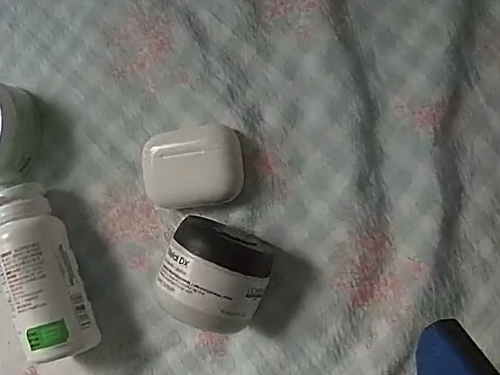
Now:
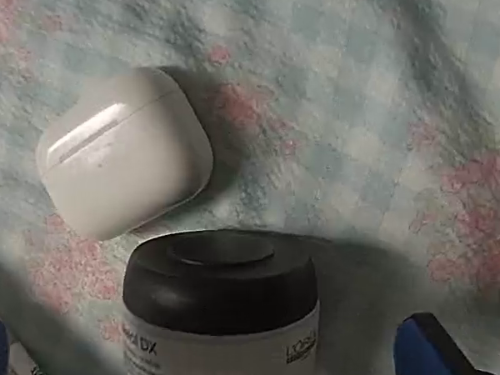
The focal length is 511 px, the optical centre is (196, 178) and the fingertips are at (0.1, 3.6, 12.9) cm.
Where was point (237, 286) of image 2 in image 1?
[237, 247]
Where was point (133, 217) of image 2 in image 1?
[185, 202]
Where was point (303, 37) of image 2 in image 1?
[312, 145]
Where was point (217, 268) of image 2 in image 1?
[229, 236]
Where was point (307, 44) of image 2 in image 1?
[312, 149]
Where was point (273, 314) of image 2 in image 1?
[249, 269]
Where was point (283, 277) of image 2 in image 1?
[260, 253]
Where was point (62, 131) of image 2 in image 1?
[165, 141]
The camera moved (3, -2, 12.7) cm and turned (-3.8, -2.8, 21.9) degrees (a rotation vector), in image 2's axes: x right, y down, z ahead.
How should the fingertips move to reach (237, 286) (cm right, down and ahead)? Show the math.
Same point in image 1: (237, 247)
Lens distortion: small
With the camera's turn undone = (237, 247) rotated by (3.8, 2.8, -21.9) degrees = (278, 189)
Shift in y = 189 - 286 = -97 px
Pixels from centre = 189 - 178 = 11 px
Depth = (focal length * move down - pixels from centre * move ahead) / shift = (511 * (-2) - 11 * 12.7) / (-97) = (-1022 - 139.7) / (-97) = -1161.7 / (-97) = 12.0 cm
Right of the camera = (x - centre x) * depth / focal length = (237 - 196) * 12.0 / 511 = 1.0 cm
Down from the camera = (y - centre y) * depth / focal length = (286 - 178) * 12.0 / 511 = 2.5 cm
Offset = (right, down, depth) - fingertips = (1.0, 2.5, 12.0) - (0.1, 3.6, 12.9) = (0.9, -1.1, -0.9) cm
Between the fingers? maybe
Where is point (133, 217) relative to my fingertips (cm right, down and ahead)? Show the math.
Same point in image 1: (185, 202)
Lens distortion: small
With the camera's turn undone = (185, 202) rotated by (3.8, 2.8, -21.9) degrees = (213, 167)
Shift in x = 213 - 133 = 80 px
Pixels from centre = 213 - 196 = 17 px
Depth = (focal length * move right - pixels from centre * move ahead) / shift = (511 * 3 - 17 * 12.7) / 80 = (1533 - 215.9) / 80 = 1317.1 / 80 = 16.5 cm
Right of the camera = (x - centre x) * depth / focal length = (133 - 196) * 16.5 / 511 = -2.0 cm
Down from the camera = (y - centre y) * depth / focal length = (217 - 178) * 16.5 / 511 = 1.3 cm
Offset = (right, down, depth) - fingertips = (-2.0, 1.3, 16.5) - (0.1, 3.6, 12.9) = (-2.1, -2.3, 3.6) cm
Between the fingers? no
